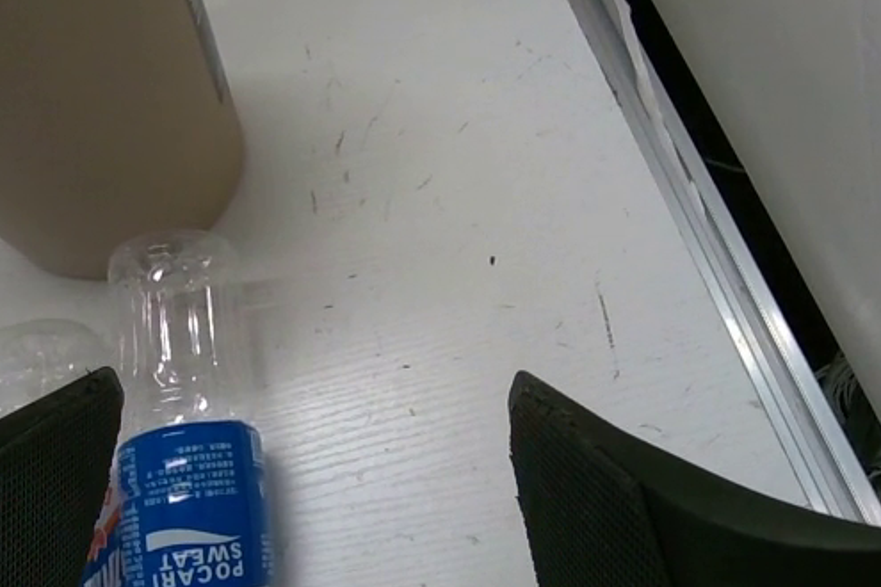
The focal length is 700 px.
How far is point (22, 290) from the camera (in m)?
0.410
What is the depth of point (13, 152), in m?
0.291
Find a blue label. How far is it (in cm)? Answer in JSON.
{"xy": [193, 511], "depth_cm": 27.8}
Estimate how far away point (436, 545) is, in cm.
31.6
